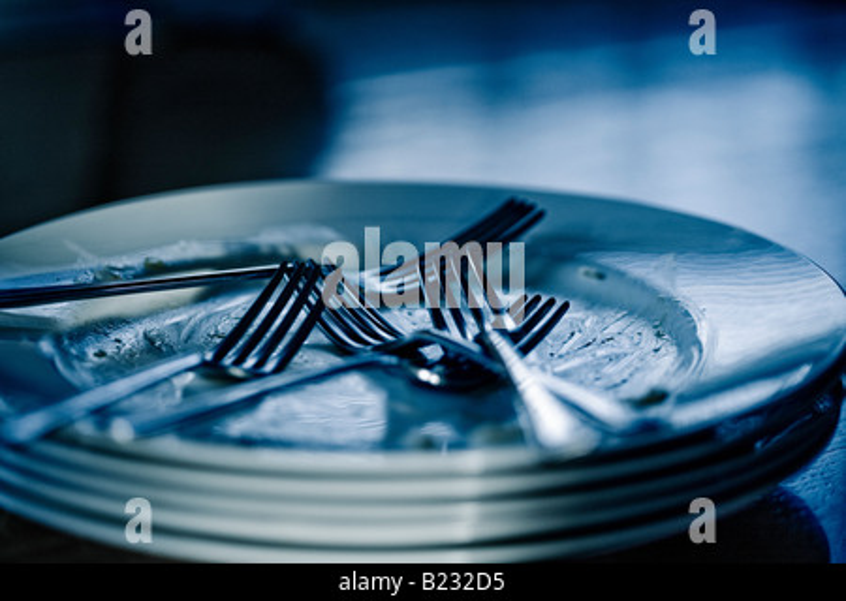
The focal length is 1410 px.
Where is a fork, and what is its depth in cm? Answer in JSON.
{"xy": [367, 352], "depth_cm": 45.6}
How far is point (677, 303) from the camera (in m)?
0.493
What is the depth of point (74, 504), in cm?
35.3
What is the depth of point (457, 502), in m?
0.349
